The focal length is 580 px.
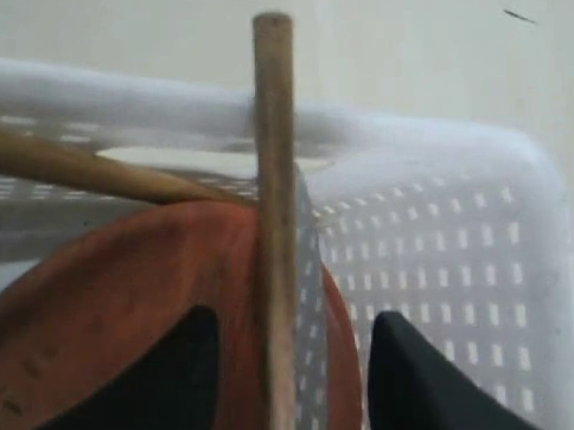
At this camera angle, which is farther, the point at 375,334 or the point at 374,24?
the point at 374,24

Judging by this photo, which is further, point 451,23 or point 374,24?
point 451,23

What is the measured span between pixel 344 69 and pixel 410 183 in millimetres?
82

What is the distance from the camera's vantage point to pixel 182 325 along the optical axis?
0.105 metres

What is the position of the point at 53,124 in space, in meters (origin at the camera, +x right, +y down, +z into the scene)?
(-0.036, -0.014, 0.089)

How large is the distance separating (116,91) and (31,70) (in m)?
0.012

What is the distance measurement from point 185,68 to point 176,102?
10.0 cm

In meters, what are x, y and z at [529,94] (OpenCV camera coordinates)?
(0.113, -0.056, 0.274)

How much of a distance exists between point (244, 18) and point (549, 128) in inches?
6.39

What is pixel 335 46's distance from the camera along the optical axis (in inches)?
8.59

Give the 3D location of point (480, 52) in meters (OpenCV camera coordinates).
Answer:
(0.086, -0.072, 0.260)

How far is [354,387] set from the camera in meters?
0.171

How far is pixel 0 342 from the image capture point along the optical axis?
0.334ft

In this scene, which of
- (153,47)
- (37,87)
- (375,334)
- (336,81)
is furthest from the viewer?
(336,81)

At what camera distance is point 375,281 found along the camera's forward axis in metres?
0.177

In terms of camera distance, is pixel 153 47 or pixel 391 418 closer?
pixel 391 418

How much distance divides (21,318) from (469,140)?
95 millimetres

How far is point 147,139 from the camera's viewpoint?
10.1cm

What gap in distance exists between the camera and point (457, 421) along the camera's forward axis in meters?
0.077

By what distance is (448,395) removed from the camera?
0.276 ft

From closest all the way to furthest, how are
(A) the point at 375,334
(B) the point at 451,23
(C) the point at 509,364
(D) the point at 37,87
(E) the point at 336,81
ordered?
(D) the point at 37,87
(A) the point at 375,334
(C) the point at 509,364
(E) the point at 336,81
(B) the point at 451,23

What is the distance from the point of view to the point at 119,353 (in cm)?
11.7
